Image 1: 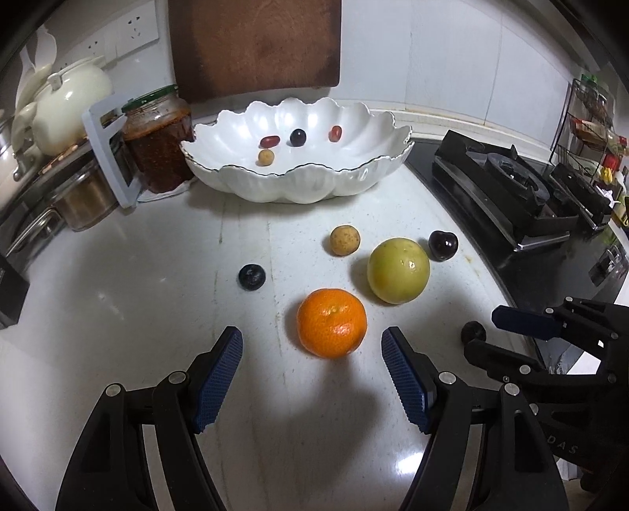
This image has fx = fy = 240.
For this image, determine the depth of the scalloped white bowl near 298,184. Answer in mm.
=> 191 mm.
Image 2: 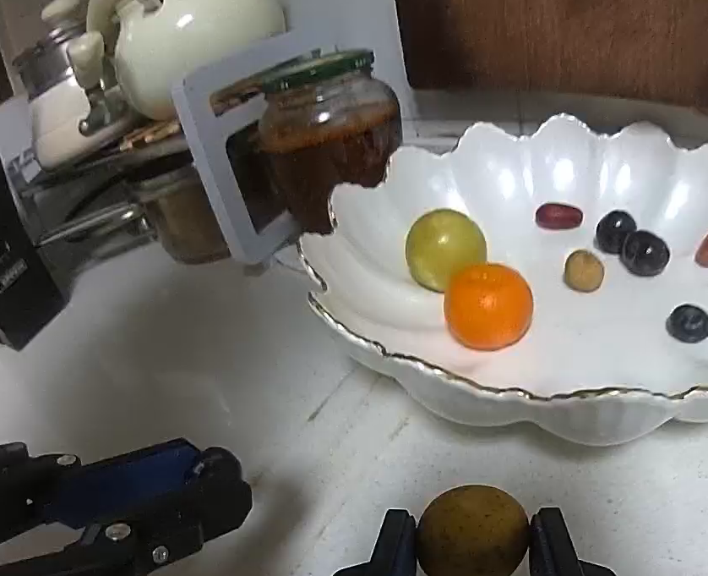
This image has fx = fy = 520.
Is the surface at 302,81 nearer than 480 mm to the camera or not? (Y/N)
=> Y
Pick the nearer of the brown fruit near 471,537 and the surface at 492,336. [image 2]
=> The brown fruit near 471,537 is closer to the camera.
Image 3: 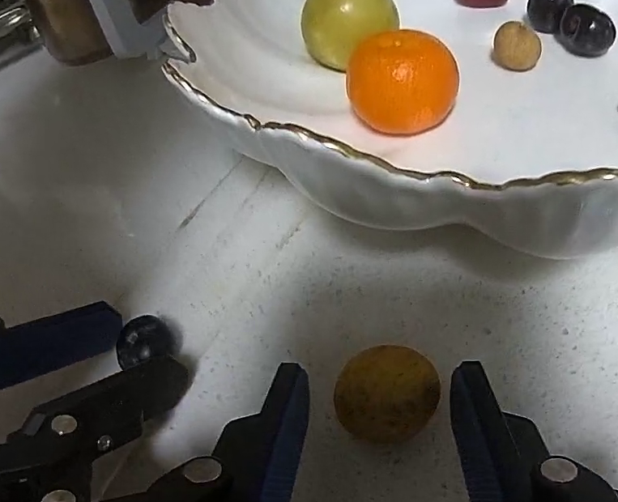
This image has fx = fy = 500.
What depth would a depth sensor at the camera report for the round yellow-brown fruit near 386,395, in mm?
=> About 117 mm.
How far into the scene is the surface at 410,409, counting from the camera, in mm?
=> That's 116 mm.
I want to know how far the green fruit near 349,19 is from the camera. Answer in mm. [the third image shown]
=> Somewhere near 211 mm.
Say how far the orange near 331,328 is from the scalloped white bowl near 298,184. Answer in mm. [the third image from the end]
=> About 119 mm.
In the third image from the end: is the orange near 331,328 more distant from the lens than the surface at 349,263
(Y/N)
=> N
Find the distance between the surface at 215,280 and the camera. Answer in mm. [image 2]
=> Its depth is about 438 mm.
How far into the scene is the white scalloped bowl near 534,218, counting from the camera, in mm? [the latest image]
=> The depth is 98 mm.
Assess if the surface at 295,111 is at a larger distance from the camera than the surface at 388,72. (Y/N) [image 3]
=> Y
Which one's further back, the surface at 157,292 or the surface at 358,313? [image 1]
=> The surface at 157,292, by depth.
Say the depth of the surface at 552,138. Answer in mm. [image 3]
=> It's roughly 179 mm from the lens.
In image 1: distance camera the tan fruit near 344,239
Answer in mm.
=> Close to 195 mm.
